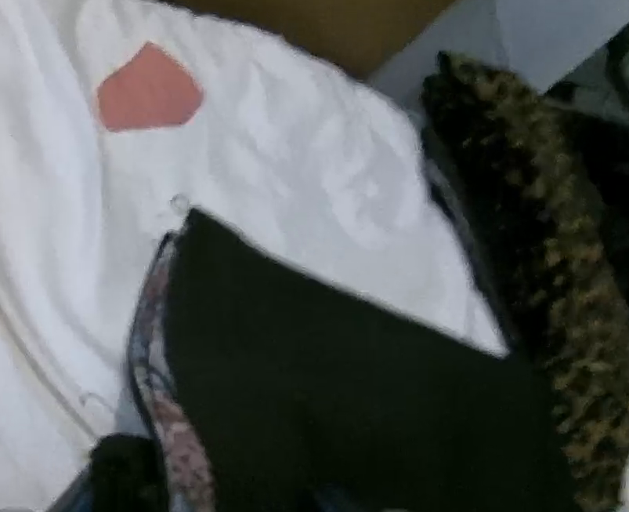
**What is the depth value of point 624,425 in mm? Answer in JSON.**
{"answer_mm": 365}

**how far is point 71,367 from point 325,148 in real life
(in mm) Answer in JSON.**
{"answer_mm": 224}

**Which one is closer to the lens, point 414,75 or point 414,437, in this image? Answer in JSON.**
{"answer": "point 414,437"}

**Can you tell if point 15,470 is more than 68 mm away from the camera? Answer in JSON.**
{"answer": true}

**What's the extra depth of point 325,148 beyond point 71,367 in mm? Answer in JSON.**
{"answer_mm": 179}

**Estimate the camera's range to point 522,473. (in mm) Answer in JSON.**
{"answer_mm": 226}

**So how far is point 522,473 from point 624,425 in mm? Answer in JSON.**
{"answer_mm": 198}

